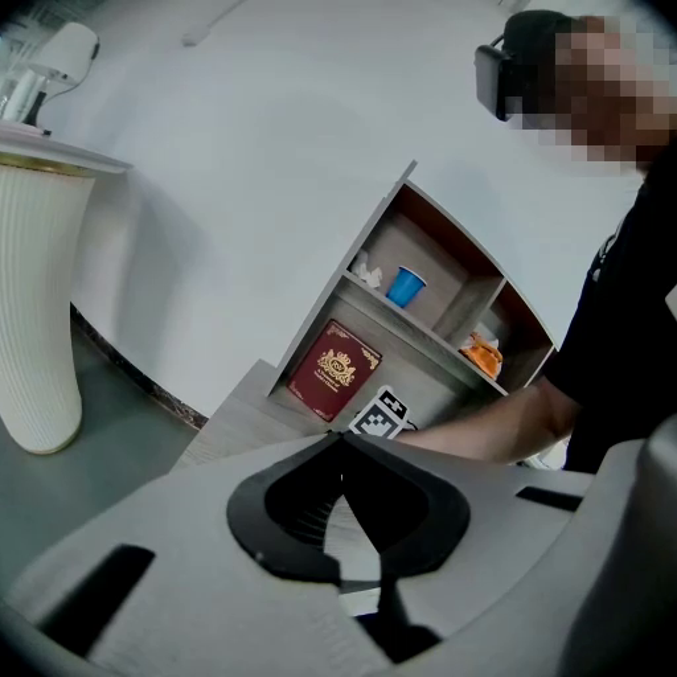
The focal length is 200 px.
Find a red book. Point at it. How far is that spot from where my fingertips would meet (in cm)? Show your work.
Where the fingertips would meet: pixel (352, 426), depth ≈ 11.0 cm
Red book: pixel (336, 370), depth ≈ 48.7 cm
Ahead = object depth - fingertip depth = 48.7 - 11.0 = 37.7 cm
Right of the fingertips ≈ -1.4 cm
Down from the fingertips ≈ 3.5 cm
Distance = √(ahead² + right² + down²) = √(37.7² + (-1.4)² + 3.5²) = 37.9 cm
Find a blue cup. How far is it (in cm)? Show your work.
Location: (407, 284)
Opposite edges: (394, 303), (415, 273)
Span in the image = √((415 - 394)² + (303 - 273)²) = 37 px
Actual span ≈ 8.0 cm
Distance from the camera = focal length × actual span / span in the image = 200 × 8.0 / 37 = 43.2 cm
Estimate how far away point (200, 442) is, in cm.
27.2
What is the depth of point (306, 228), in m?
0.462
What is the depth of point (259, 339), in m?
0.558
